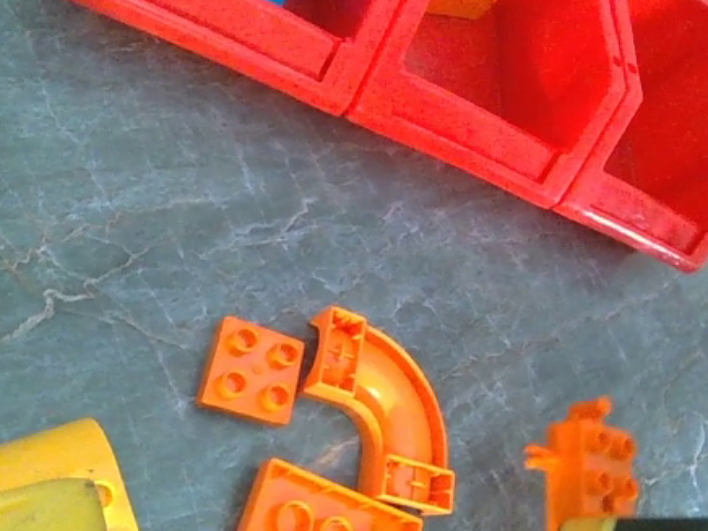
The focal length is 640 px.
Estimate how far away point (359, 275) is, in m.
0.275
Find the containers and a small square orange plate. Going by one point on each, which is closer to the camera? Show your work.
Containers: pixel (379, 69), depth ≈ 25.6 cm
Small square orange plate: pixel (252, 369), depth ≈ 22.2 cm
Comparison: 22.2 < 25.6
Closer: small square orange plate
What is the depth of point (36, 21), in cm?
23.1
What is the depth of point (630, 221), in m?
0.348
